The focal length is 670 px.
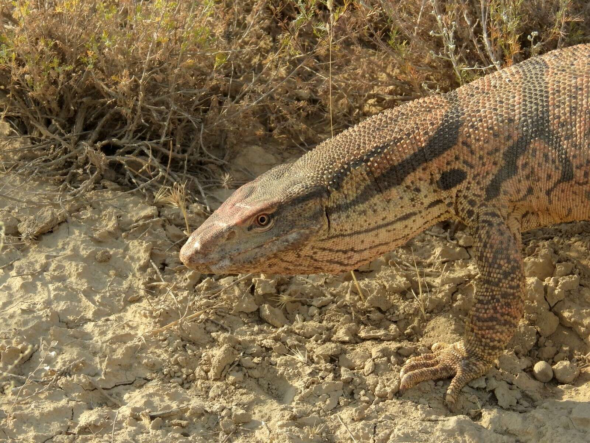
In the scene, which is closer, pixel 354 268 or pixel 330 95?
pixel 354 268

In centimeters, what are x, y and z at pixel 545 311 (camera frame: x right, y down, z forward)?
(194, 70, 519)

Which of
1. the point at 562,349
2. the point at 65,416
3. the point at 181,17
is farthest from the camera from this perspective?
the point at 181,17

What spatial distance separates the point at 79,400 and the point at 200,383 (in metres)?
0.79

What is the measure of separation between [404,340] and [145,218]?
242 cm

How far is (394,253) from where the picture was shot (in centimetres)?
585

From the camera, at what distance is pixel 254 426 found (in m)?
4.27

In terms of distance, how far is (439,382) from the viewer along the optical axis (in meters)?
4.70

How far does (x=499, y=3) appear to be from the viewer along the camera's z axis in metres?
6.14

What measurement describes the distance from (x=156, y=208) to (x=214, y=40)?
1691mm

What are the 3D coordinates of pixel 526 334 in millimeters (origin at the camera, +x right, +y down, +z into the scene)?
(1752, 854, 5074)

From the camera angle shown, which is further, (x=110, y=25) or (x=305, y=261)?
(x=110, y=25)

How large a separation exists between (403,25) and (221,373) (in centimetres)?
374

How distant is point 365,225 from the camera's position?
449 cm

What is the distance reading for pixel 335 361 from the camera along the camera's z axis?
4852 millimetres

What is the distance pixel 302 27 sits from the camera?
23.3ft

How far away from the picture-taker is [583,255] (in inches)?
218

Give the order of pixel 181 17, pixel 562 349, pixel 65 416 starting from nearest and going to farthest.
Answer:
pixel 65 416, pixel 562 349, pixel 181 17

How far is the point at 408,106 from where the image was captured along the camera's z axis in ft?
15.9

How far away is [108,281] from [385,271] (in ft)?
7.47

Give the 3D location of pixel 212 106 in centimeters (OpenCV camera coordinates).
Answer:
(-79, -110, 641)

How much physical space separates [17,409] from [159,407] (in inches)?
33.8

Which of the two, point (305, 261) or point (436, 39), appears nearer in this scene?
point (305, 261)
